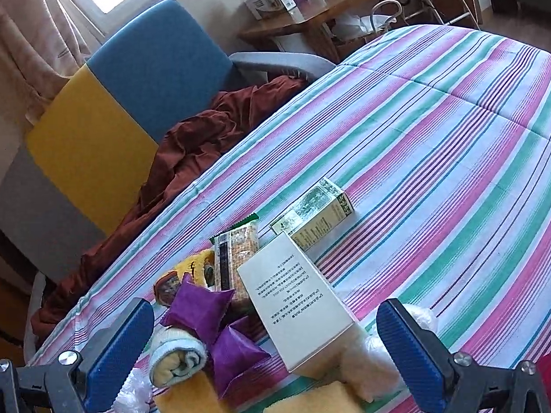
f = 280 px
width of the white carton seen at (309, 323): 2.0 inches
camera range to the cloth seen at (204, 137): 22.7 inches
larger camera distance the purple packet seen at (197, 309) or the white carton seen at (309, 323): the purple packet
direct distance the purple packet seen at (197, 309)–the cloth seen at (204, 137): 17.6 inches
